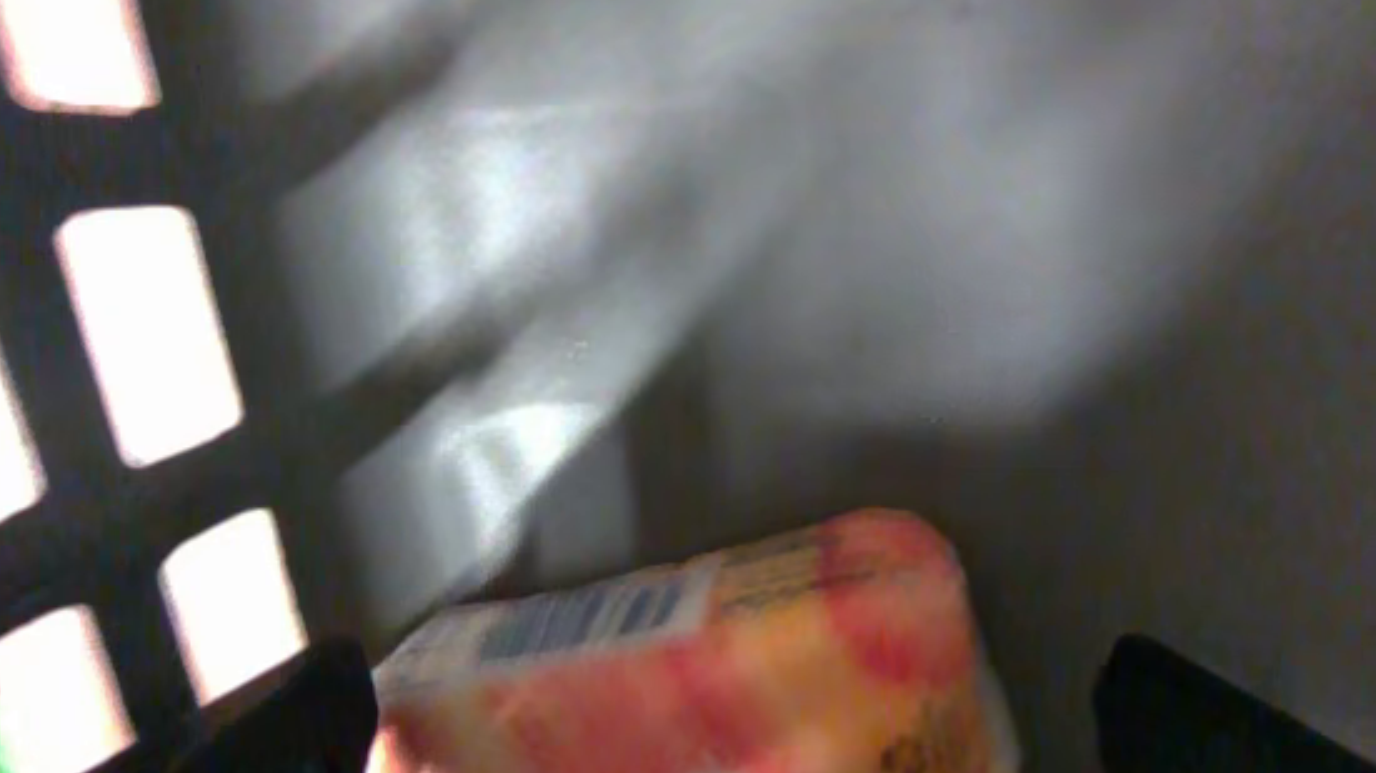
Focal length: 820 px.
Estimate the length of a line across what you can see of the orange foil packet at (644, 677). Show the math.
Real size ≈ 7.2 cm
Opposite edges: (379, 677), (989, 677)
Size in the image = 989 - 379 = 610 px
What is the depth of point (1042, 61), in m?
0.09
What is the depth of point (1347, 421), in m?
0.10
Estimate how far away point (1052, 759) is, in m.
0.11
